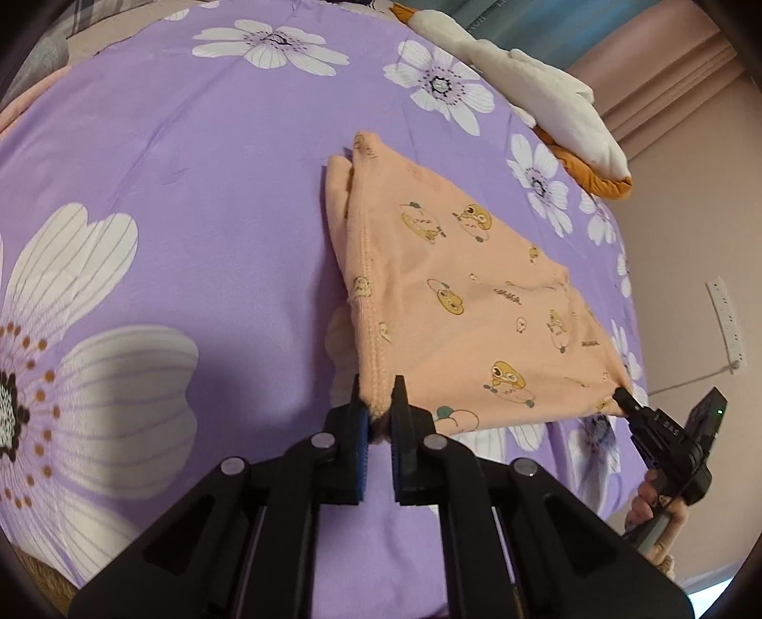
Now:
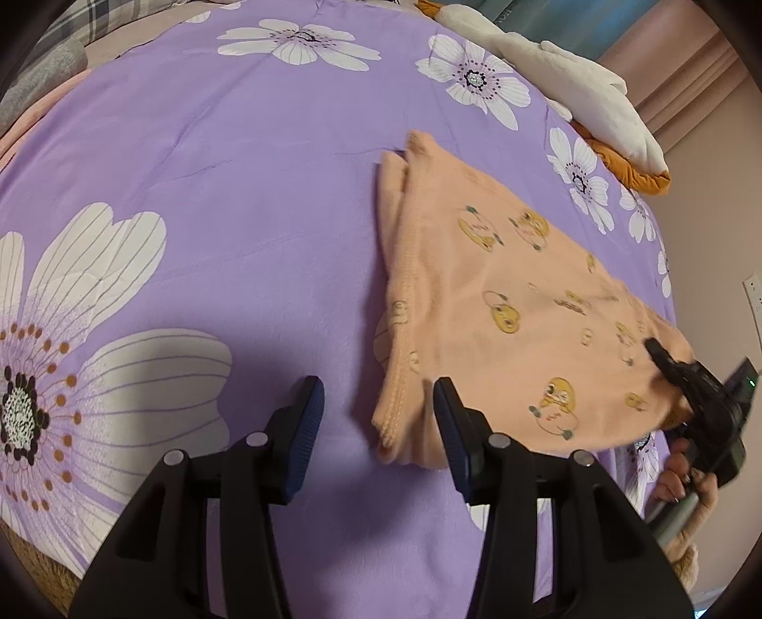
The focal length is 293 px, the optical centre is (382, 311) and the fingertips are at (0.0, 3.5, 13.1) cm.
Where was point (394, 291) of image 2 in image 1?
[354, 270]
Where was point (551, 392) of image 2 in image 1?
[498, 373]
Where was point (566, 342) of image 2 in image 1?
[505, 327]
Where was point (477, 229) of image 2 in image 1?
[420, 223]
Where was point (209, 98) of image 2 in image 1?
[182, 101]
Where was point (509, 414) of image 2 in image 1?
[466, 390]
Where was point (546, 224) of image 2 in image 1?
[490, 217]
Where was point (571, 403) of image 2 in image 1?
[520, 381]
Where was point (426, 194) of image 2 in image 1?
[371, 190]
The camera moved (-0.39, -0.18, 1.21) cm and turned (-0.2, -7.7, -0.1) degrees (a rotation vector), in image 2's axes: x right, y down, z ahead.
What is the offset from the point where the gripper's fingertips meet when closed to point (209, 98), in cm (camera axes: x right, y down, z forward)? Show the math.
Same point in image 1: (182, 101)
Lens distortion: too large to triangulate
Depth by eye: about 16.0 cm
Right of the camera: about -14.2 cm
Down from the camera: about -17.5 cm
From the fingertips = (right, down, depth) - fingertips = (-14.2, -17.5, 16.0) - (0.0, 3.5, 13.1) = (-14.2, -21.0, 2.9) cm
Between the fingers? no
